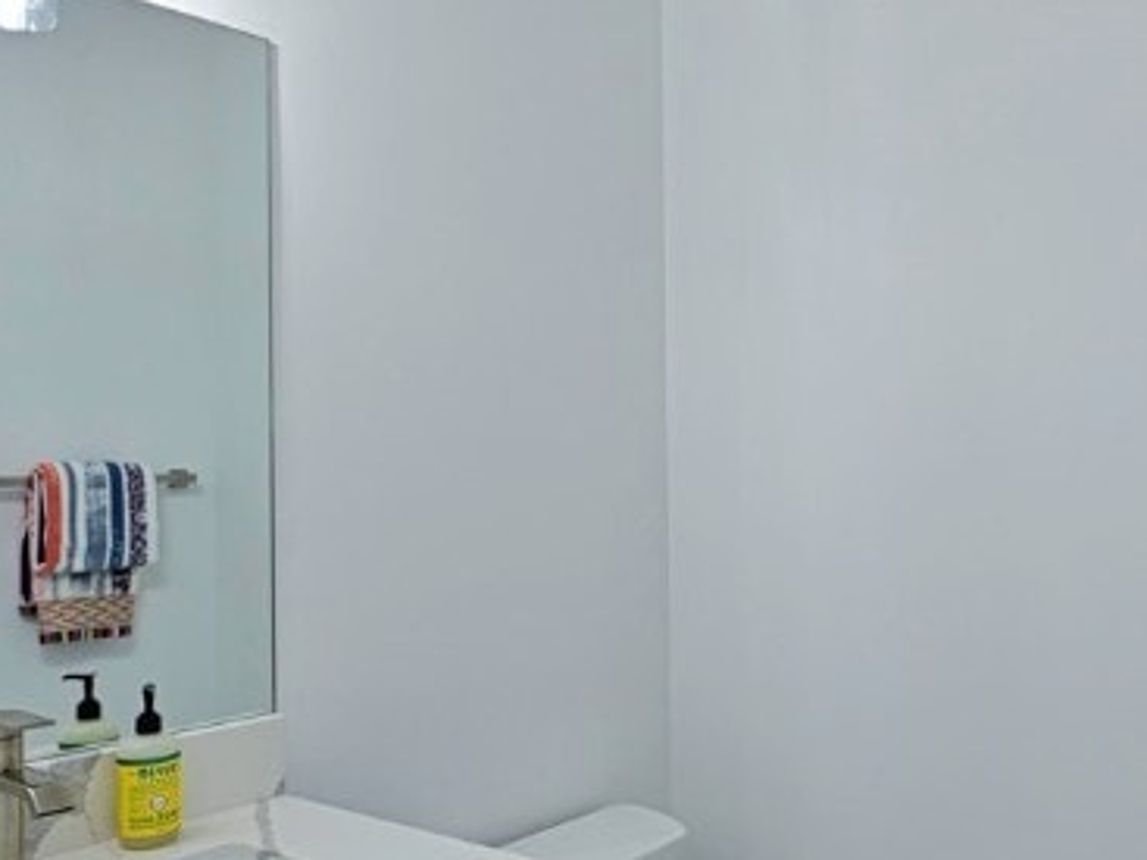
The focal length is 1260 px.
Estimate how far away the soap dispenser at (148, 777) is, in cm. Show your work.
Edge pixels: (149, 683), (148, 850)
Real span ≈ 18.8 cm
Apparent span = √((149 − 148)² + (850 − 683)²) = 167 px
Depth = focal length × real span ÷ apparent span = 1260 × 18.8 ÷ 167 = 141.8 cm
